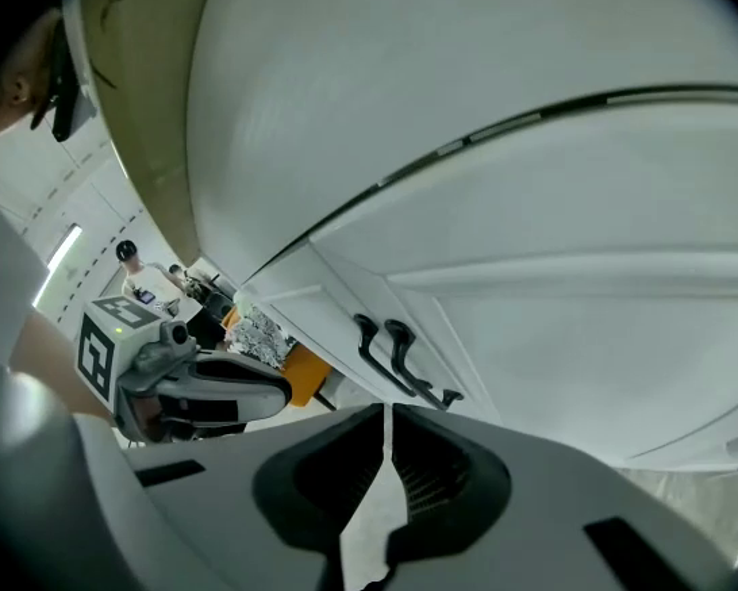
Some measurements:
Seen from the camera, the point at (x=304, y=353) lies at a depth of 0.778 meters.
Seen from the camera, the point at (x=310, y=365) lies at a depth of 0.804 meters.
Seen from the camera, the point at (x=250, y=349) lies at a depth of 0.656 meters.
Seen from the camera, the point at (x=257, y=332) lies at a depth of 0.679 meters.
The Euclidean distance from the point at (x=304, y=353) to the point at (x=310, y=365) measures 0.065 meters.
